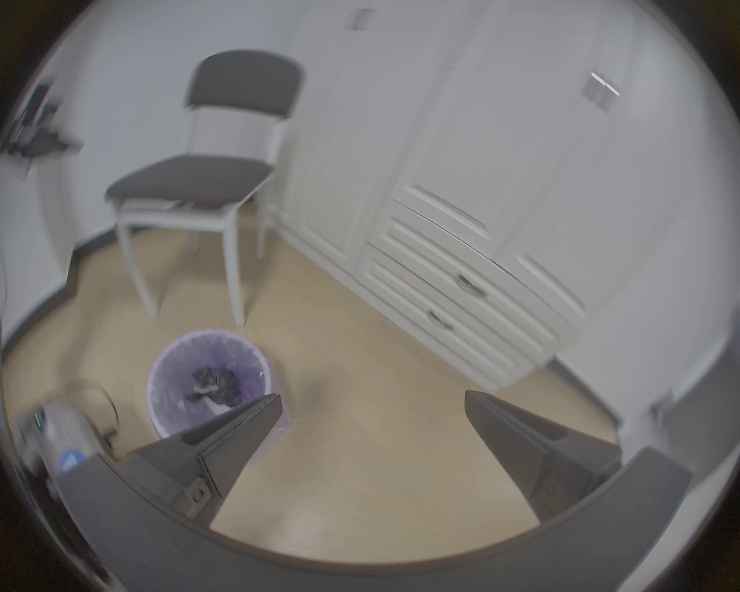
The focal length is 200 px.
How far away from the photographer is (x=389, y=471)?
44.0 centimetres

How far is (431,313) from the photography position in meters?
0.73

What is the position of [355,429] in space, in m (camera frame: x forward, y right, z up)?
(0.502, -0.041, -0.377)

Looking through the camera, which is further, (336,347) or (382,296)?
(382,296)

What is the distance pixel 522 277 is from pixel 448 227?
0.27 metres

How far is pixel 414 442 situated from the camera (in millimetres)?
519

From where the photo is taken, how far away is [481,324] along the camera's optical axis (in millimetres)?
629

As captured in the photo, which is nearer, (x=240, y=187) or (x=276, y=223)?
(x=240, y=187)

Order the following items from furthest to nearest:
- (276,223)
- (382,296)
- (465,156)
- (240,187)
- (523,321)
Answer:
(276,223)
(382,296)
(523,321)
(465,156)
(240,187)

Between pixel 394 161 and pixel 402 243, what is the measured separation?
267 mm

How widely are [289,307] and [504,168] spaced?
0.82 metres

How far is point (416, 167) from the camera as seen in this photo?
529 millimetres

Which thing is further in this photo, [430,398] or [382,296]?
[382,296]

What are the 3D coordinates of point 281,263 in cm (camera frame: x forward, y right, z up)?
(87.9, -40.8, 15.1)

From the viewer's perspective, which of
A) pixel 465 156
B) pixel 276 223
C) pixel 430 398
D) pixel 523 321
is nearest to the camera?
pixel 465 156

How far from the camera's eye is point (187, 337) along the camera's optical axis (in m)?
0.29

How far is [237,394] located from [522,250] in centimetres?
78.0

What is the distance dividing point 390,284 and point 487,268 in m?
0.36

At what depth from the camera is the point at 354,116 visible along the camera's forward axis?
540 millimetres

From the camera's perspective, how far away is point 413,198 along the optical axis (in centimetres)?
57.5

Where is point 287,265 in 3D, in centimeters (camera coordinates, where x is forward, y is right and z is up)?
(88.7, -38.1, 14.4)

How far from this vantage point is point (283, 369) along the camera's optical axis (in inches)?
21.94

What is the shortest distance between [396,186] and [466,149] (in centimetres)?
24.0
